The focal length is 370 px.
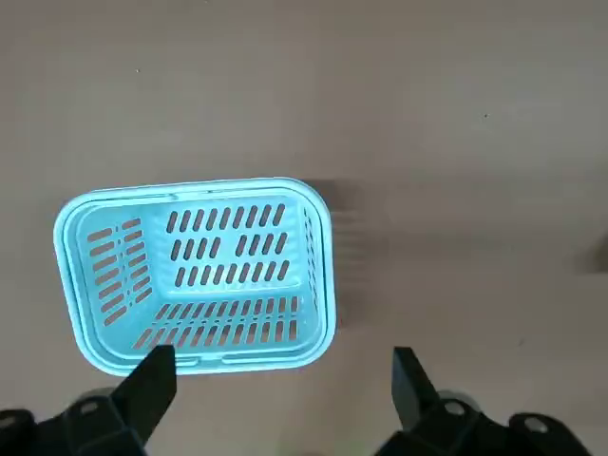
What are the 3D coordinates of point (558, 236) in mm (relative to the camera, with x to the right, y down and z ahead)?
(419, 5, 607)

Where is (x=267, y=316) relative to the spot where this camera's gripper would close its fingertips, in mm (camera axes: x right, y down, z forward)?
(-49, 74, 393)

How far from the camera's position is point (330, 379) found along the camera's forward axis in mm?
665

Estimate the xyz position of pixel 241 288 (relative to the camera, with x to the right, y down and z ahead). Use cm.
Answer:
(-10.8, 9.3, 62.4)

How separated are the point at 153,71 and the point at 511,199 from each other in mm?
597

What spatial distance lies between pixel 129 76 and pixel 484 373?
0.778 m

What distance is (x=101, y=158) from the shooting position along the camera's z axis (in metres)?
0.583

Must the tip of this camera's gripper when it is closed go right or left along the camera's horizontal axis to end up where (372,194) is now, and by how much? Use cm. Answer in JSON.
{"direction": "right", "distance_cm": 11.6}

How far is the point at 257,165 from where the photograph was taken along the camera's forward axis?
1.917 ft

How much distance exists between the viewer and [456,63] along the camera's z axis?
55.0cm

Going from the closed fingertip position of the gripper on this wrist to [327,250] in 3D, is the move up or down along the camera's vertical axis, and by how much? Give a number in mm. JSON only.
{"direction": "up", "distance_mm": 31}

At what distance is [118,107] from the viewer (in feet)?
1.857

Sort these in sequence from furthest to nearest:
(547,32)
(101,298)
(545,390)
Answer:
(545,390) → (547,32) → (101,298)

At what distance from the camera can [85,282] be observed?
45.2 centimetres

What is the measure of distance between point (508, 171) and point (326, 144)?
0.295 m

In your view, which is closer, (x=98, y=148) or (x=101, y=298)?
(x=101, y=298)

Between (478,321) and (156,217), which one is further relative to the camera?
(478,321)

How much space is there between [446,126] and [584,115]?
0.699 feet

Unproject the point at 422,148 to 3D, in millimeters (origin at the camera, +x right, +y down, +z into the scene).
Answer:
(183, -133, 578)

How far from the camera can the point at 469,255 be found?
0.614m

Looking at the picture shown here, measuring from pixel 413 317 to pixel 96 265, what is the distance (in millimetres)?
498

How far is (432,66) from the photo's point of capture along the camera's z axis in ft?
1.809

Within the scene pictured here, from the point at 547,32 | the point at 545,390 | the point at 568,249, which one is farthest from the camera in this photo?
the point at 545,390

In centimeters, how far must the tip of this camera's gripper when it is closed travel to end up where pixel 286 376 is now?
55.0

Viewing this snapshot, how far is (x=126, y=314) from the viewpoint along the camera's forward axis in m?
0.530

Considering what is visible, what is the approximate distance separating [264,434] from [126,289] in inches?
15.06

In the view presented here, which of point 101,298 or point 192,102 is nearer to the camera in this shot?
point 101,298
